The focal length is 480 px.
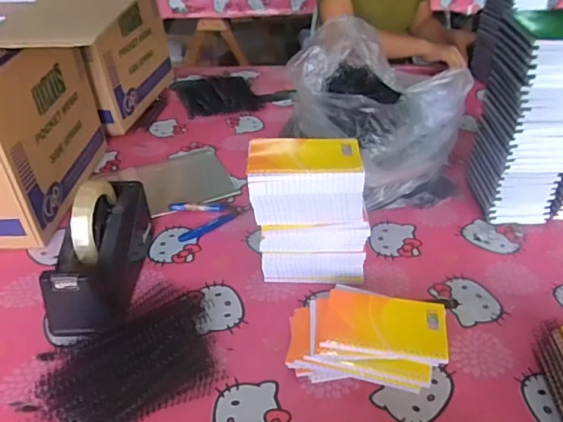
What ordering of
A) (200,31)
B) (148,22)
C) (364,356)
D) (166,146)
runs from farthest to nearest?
(200,31)
(148,22)
(166,146)
(364,356)

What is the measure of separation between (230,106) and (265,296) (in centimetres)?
56.7

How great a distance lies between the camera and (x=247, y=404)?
498 millimetres

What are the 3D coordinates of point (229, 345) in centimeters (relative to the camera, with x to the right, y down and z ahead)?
(-5.9, 15.6, 56.1)

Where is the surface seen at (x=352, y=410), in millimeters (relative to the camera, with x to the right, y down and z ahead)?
(73, 204, 489)

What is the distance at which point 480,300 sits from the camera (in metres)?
0.60

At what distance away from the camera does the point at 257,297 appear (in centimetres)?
62.2

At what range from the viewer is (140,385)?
49.9 centimetres

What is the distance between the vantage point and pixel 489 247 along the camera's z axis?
0.68 meters

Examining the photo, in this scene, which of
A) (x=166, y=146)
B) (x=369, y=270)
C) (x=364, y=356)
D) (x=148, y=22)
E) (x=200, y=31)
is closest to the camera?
(x=364, y=356)

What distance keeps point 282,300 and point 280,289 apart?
0.02 meters

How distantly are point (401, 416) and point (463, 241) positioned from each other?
30.2 centimetres

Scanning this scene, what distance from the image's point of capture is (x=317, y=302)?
0.55 metres

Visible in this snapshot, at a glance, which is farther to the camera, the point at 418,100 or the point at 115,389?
the point at 418,100

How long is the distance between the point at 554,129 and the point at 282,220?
15.09 inches

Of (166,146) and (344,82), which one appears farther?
(166,146)

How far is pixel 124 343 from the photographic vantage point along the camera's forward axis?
0.51 meters

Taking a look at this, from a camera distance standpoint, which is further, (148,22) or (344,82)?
(148,22)

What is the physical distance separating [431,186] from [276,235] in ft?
1.00

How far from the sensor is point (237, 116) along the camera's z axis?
106.9 centimetres

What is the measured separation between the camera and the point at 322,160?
0.56 m

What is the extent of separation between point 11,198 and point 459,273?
0.61 metres

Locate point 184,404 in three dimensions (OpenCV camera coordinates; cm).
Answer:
(-9.8, 19.8, 49.9)
